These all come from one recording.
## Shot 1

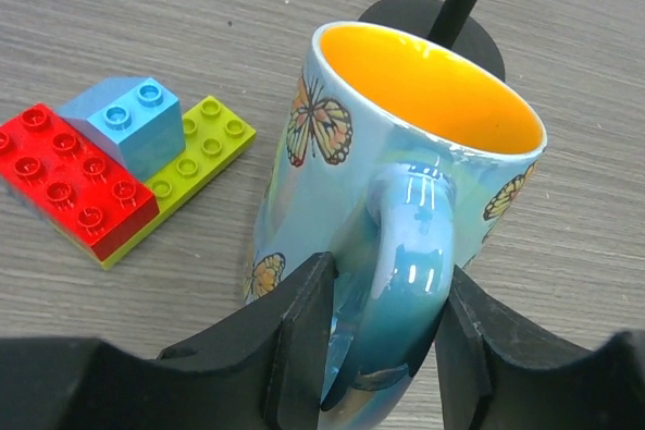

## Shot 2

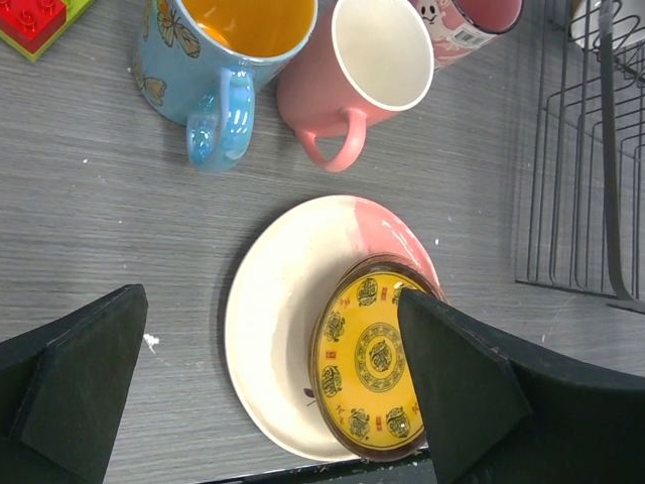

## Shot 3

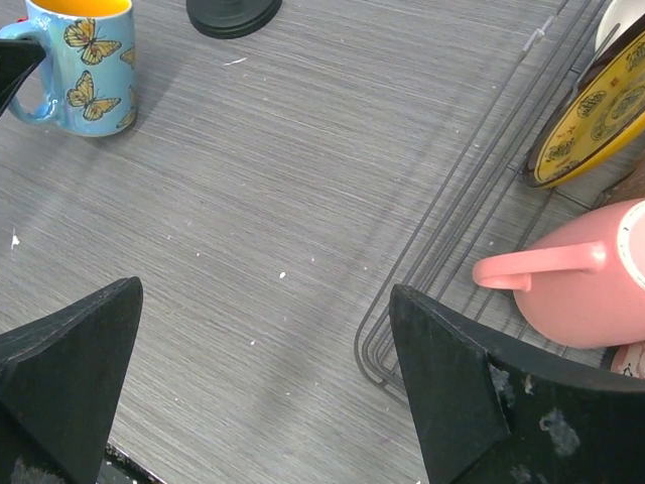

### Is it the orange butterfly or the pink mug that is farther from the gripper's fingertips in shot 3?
orange butterfly

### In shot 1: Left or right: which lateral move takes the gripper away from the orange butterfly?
right

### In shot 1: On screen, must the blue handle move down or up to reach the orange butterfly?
up

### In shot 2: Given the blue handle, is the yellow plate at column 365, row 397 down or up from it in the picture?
down

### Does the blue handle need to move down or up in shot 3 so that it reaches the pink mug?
down

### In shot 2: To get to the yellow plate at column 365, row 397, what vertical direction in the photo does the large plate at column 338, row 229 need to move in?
down

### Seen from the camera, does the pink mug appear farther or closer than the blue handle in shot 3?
closer

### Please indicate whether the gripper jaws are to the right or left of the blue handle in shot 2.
right

